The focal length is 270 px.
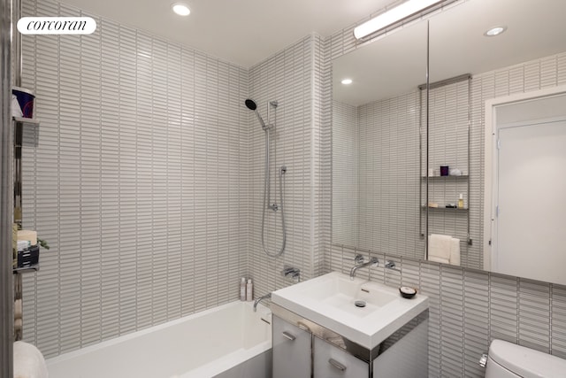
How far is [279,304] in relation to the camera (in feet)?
4.90

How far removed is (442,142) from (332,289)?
42.0 inches

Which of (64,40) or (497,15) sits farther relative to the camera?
(64,40)

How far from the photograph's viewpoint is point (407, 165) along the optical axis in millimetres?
1579

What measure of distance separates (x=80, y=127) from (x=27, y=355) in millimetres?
1248

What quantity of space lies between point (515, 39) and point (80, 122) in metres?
2.31

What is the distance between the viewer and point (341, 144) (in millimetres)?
1868

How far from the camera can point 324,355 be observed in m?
1.26

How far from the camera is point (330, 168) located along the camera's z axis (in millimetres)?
1911

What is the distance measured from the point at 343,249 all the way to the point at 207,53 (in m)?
1.82

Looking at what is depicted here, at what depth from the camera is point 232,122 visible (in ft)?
7.66

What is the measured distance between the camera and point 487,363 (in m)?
1.18

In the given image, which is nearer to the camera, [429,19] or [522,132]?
[522,132]

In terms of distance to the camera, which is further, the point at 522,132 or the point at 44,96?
the point at 44,96

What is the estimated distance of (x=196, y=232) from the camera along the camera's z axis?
83.2 inches

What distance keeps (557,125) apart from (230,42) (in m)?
1.92

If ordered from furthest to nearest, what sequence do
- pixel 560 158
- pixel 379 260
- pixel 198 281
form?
pixel 198 281, pixel 379 260, pixel 560 158

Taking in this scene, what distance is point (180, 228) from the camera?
2031mm

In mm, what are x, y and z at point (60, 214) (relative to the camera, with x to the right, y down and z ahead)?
(-1295, 149, 1587)

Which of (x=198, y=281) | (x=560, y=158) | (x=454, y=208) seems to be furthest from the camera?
(x=198, y=281)

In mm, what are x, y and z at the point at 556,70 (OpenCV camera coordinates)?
(1105, -478, 1101)

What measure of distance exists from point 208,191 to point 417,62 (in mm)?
1667

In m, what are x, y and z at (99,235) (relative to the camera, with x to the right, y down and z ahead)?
(-1.15, 0.29, 1.71)
